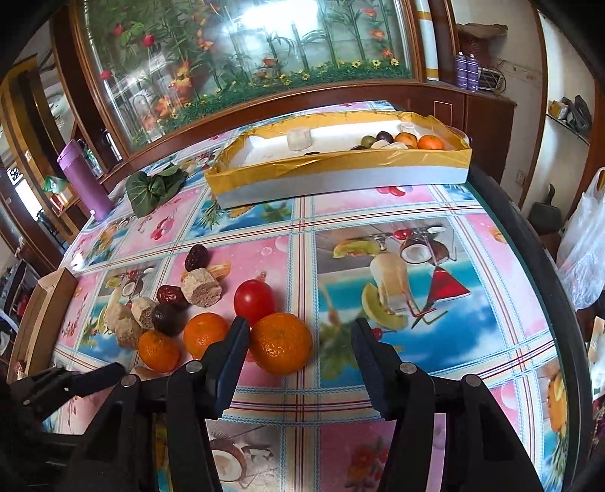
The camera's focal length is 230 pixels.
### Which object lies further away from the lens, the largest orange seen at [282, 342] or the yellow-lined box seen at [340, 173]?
yellow-lined box

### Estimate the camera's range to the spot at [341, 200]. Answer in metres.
0.223

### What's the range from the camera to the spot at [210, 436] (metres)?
0.107

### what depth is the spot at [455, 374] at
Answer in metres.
0.100

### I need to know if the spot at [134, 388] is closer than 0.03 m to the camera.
no

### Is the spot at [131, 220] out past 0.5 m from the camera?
no

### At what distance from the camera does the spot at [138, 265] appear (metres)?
0.236

